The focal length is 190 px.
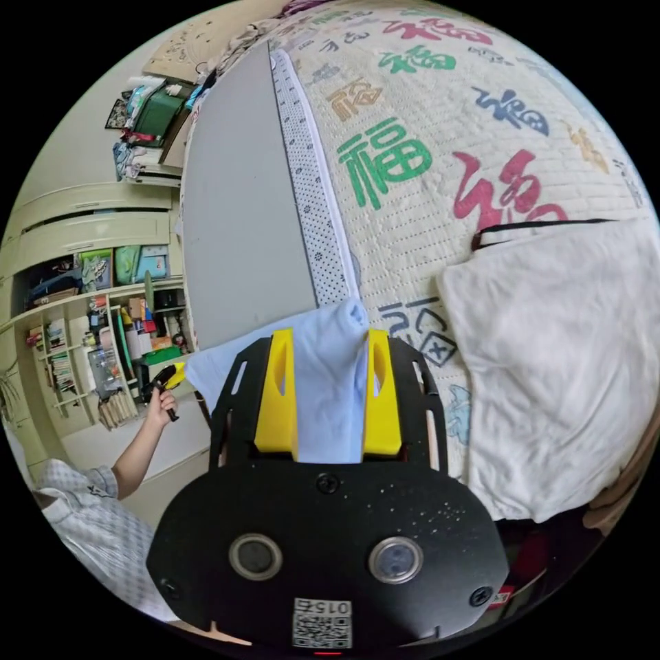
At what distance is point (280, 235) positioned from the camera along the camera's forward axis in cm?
27.0

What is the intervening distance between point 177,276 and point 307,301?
8.852 ft

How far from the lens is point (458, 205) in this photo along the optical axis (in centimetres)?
14.4

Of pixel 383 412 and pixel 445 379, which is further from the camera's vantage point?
pixel 445 379

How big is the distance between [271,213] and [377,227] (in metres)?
0.18

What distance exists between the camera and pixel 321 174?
21.6 cm

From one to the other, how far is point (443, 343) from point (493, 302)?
0.240 ft

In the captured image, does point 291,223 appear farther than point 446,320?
Yes

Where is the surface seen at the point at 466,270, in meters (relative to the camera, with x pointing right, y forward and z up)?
(0.126, 0.144, 0.060)

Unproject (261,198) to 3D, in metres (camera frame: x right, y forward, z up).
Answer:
(-0.121, 0.281, 0.245)

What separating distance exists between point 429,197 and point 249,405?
0.796ft

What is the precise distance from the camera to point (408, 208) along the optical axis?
177 mm

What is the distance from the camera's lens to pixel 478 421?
174 mm

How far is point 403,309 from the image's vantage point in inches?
8.20

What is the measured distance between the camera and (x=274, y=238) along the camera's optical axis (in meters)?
0.28

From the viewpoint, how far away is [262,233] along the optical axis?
0.29 meters

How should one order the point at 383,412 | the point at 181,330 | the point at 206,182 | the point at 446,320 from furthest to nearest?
the point at 181,330, the point at 206,182, the point at 446,320, the point at 383,412

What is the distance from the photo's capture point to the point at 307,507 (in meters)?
0.04

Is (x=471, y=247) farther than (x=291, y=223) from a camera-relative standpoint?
No

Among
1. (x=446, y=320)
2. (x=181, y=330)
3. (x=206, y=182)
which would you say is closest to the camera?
(x=446, y=320)

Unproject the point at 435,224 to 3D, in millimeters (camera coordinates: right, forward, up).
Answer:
(112, 165, 117)

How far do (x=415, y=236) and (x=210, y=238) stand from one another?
19.14 inches

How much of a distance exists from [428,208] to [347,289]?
0.434ft
